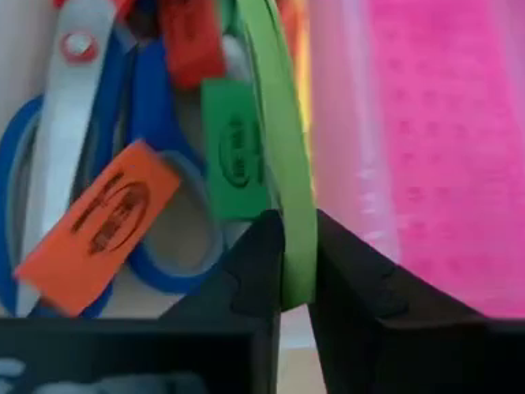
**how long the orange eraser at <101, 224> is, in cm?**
Around 4.9 centimetres

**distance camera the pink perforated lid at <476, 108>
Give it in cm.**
Around 25.1 centimetres

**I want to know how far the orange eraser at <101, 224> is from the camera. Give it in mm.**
Around 121 millimetres

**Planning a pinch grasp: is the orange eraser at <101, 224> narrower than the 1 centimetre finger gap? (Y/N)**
N

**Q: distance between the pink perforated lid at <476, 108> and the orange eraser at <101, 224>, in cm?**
Around 22.0 centimetres

